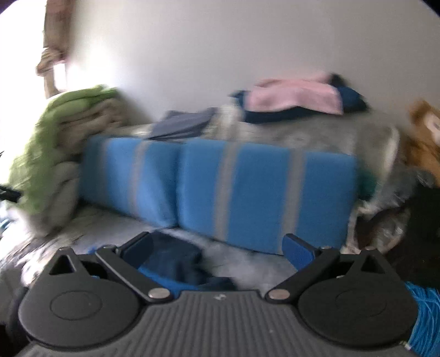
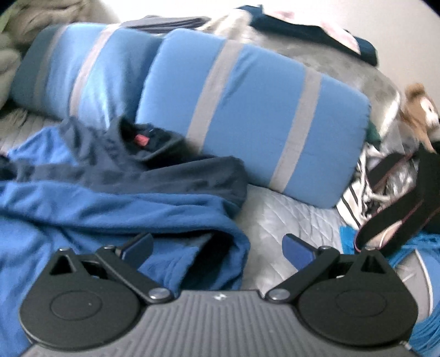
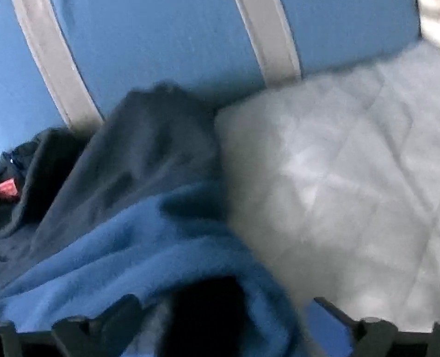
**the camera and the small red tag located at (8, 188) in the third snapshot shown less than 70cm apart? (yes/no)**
Yes

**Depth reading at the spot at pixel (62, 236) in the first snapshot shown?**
71.8cm or so.

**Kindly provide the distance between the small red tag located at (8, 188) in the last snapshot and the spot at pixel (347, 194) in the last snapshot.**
roughly 35.7cm

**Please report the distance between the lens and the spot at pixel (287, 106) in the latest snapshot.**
Depth: 32.3cm.

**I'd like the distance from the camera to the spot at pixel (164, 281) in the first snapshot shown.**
51.3cm from the camera.

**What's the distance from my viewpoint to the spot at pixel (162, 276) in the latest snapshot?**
Around 16.3cm.

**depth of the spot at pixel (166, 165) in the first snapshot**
Approximately 75.4cm.

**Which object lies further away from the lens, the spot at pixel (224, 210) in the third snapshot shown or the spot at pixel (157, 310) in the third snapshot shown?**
The spot at pixel (224, 210) in the third snapshot shown sits farther back.

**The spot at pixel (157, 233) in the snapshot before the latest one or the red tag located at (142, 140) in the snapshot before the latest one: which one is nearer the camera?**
Should be the spot at pixel (157, 233) in the snapshot before the latest one.

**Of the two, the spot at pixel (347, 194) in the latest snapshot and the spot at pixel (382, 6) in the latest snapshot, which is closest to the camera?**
The spot at pixel (347, 194) in the latest snapshot, it seems.

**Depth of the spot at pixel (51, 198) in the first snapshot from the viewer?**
73.7cm.

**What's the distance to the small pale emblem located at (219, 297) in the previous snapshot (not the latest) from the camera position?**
Maybe 5.5cm.

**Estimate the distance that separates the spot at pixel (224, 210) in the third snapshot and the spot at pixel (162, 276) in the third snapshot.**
Just about 10.4cm.

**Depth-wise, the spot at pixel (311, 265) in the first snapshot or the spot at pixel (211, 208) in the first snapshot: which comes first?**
Should be the spot at pixel (311, 265) in the first snapshot.

